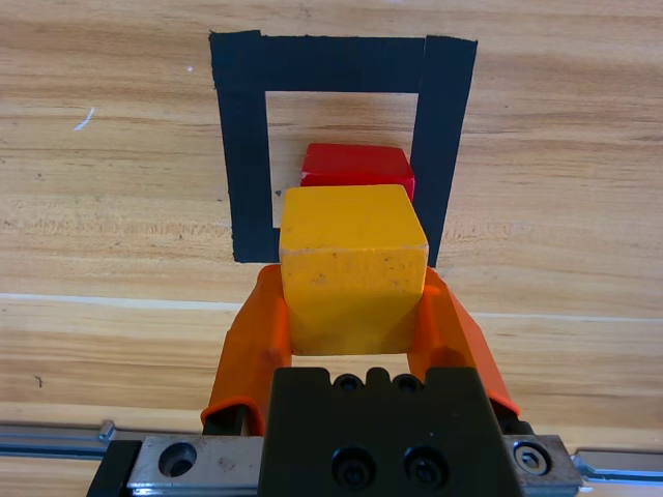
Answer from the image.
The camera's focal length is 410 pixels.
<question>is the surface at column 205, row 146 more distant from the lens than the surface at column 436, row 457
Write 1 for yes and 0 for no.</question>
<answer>1</answer>
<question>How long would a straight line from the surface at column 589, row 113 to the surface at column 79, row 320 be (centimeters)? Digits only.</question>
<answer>27.7</answer>
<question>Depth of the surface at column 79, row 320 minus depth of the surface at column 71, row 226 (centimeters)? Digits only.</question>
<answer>3.2</answer>
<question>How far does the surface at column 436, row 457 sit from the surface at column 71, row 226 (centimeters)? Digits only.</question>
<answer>20.4</answer>
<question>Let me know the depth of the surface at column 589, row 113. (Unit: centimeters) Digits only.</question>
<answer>16.5</answer>
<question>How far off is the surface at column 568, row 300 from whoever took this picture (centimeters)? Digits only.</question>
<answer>21.3</answer>
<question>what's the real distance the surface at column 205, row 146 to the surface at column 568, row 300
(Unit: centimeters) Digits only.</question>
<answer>19.7</answer>
